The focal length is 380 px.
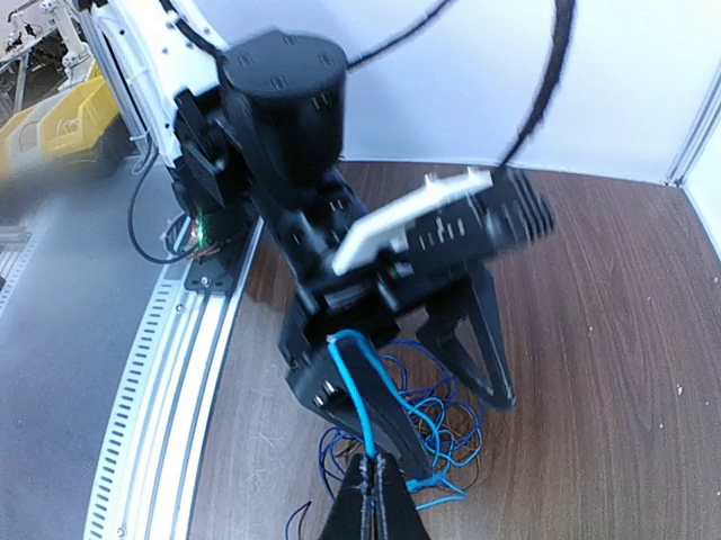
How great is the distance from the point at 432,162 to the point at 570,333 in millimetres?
365

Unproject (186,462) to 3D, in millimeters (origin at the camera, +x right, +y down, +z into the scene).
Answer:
(-183, 199, 324)

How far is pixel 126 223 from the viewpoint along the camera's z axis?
1.721 ft

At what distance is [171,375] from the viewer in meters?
0.381

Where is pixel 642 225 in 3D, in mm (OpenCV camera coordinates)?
(416, -64, 468)

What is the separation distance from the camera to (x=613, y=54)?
419mm

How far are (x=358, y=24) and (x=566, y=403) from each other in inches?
20.75

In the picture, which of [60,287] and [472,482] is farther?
[60,287]

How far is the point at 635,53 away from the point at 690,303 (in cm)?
37.0

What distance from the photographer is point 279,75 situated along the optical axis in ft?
0.488

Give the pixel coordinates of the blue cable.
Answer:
[356, 395]

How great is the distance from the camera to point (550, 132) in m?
0.551

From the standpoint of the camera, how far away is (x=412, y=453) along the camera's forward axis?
0.156 meters

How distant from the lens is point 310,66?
0.153 m

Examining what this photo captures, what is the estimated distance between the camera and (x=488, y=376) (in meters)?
0.209

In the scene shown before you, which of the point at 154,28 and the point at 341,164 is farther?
the point at 341,164

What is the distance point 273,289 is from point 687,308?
1.786 ft

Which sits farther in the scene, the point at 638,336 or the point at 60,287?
the point at 60,287
